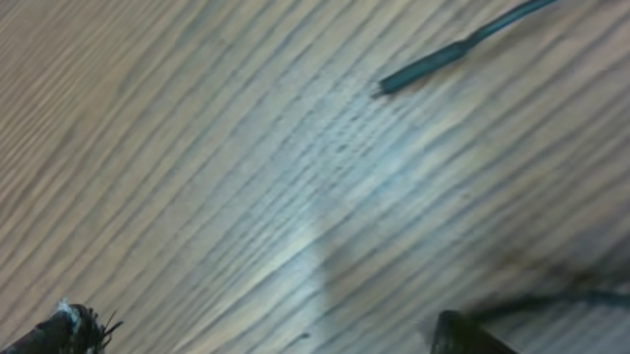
Query: how far is the point at (396, 134) from the point at (521, 141) in real life
Result: roughly 0.048 metres
Query: Does the gap between the lens and the point at (88, 75) exceed 0.1 metres? Write 1 for yes and 0 for no.
Result: 1
Query: What's the range from the camera to the point at (396, 134)?
Result: roughly 0.216 metres
Query: Depth reading at the point at (270, 173)?
Result: roughly 0.227 metres
Query: How distant is the point at (276, 350) from the point at (88, 75)?
Result: roughly 0.165 metres
Query: Estimate depth: the point at (521, 141).
Result: roughly 0.205 metres
